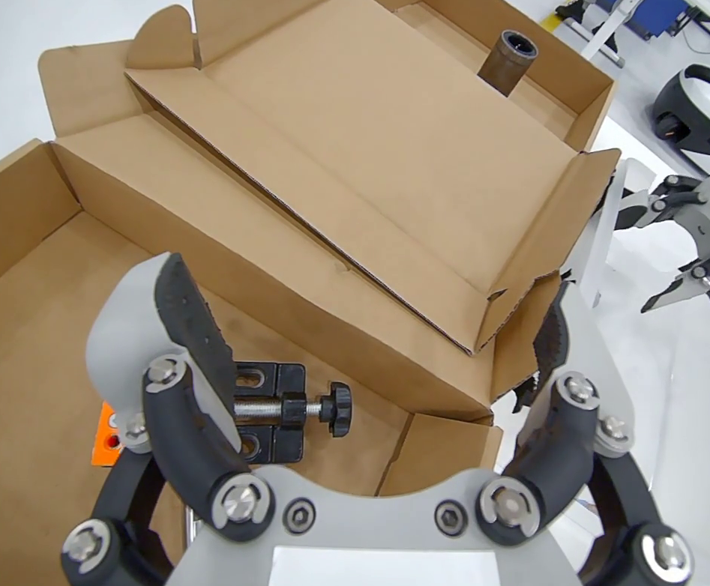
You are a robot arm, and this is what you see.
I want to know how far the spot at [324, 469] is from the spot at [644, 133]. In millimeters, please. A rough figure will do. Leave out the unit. 2596
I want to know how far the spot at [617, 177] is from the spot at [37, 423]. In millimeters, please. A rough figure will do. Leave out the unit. 453
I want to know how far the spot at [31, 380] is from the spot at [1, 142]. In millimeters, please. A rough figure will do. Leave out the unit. 1160
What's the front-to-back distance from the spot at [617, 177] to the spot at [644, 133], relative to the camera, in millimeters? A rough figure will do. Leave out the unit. 1608
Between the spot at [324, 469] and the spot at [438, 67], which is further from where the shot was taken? spot at [438, 67]
